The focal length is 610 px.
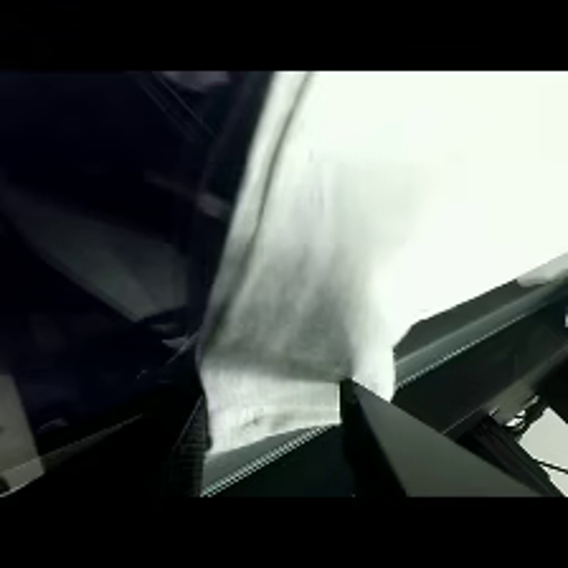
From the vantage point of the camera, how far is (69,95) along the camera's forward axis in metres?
0.100

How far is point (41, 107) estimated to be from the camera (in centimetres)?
9.9

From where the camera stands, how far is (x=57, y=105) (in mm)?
100

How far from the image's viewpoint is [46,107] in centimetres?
9.9
